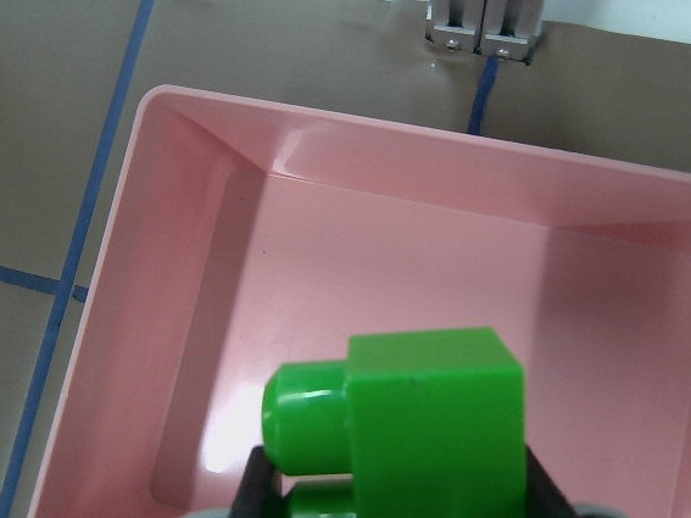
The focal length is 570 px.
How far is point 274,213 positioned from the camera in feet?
1.22

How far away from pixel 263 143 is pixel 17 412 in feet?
0.83

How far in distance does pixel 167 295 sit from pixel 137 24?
8.21 inches

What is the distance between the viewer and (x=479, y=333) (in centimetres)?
13.8

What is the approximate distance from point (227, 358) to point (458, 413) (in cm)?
26.6

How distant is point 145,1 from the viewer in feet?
1.35

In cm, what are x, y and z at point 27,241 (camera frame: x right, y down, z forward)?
(-22.4, -1.2, 40.0)

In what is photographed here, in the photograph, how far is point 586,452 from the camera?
1.060 ft

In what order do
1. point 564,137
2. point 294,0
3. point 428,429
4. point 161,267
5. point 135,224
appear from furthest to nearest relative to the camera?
point 294,0
point 564,137
point 161,267
point 135,224
point 428,429

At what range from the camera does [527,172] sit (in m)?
0.27

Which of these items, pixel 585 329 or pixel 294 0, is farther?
pixel 294 0

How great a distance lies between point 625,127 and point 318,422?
1.000 feet

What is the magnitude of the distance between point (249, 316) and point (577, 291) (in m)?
0.20

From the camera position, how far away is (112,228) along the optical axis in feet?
0.90

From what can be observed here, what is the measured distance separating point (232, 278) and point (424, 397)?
10.55 inches

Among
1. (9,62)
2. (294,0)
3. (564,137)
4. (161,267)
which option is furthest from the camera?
(9,62)

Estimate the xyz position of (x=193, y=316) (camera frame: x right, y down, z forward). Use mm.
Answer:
(-99, 37, 369)

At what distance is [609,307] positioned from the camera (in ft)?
1.09

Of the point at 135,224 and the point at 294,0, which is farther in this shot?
the point at 294,0

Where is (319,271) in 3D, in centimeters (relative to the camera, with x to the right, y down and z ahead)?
(-1.6, 0.8, 36.1)

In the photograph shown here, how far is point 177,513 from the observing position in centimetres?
34.7

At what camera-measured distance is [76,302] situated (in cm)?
38.8

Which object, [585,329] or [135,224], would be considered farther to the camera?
[585,329]
